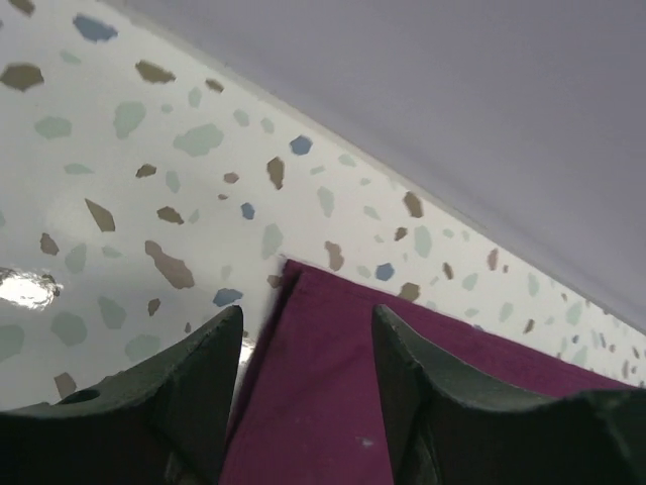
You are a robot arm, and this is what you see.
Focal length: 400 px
Please find the distance between the cloth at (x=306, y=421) and the gripper's fingertips. Tell me briefly.
Answer:
The cloth lies roughly 107 millimeters from the fingertips.
